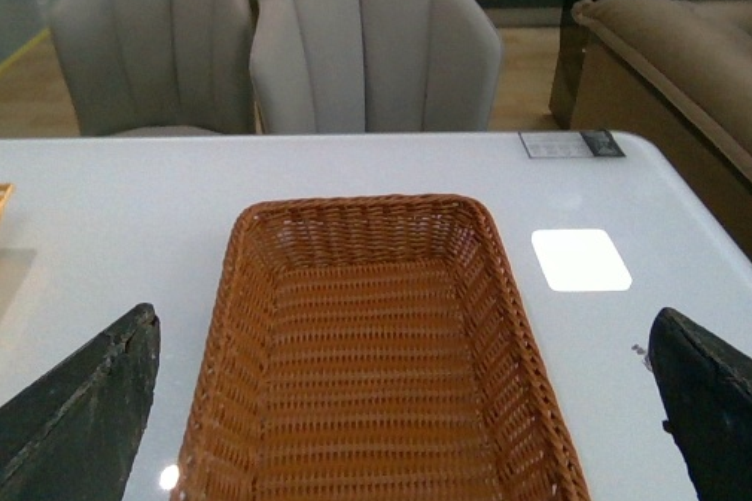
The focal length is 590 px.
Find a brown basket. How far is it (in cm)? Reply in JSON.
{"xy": [374, 398], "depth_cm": 46.4}
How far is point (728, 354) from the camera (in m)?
0.085
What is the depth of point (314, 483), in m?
0.407
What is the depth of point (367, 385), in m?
0.476
